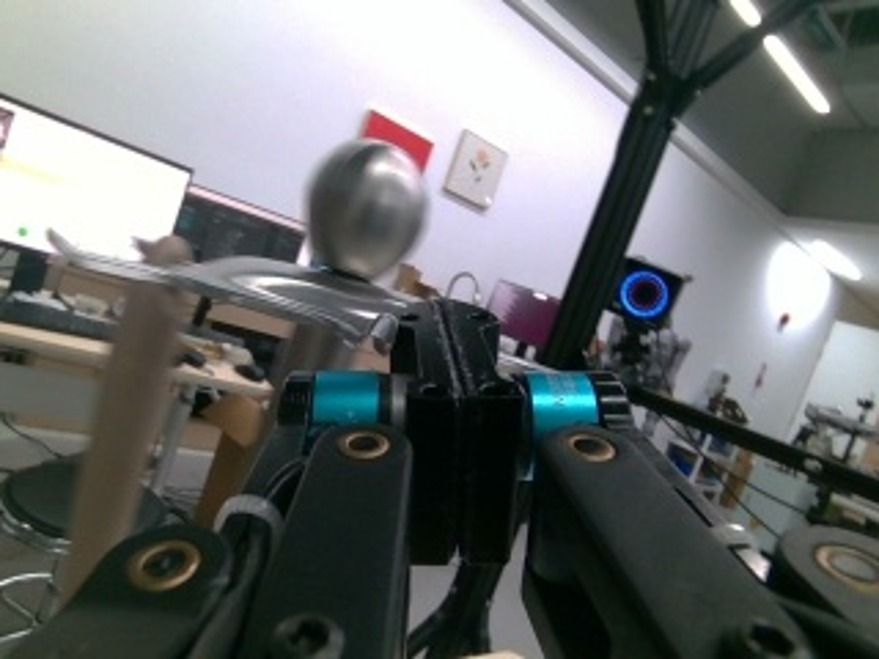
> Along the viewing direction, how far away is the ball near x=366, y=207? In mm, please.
146 mm
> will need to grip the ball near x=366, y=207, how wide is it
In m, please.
0.030 m
